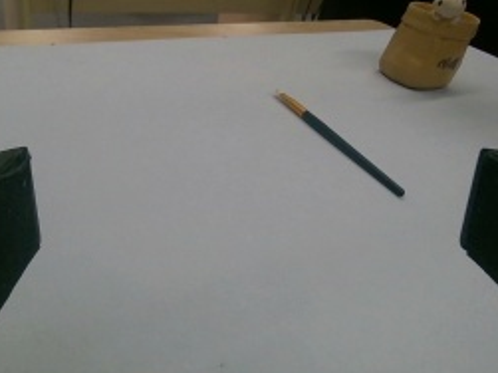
From the image, the width of the small tan holder cup is estimated at 7.4 cm.
The pen at (284,98) appears at a camera distance of 37.9 cm.
The camera sees the small tan holder cup at a depth of 44.2 cm.
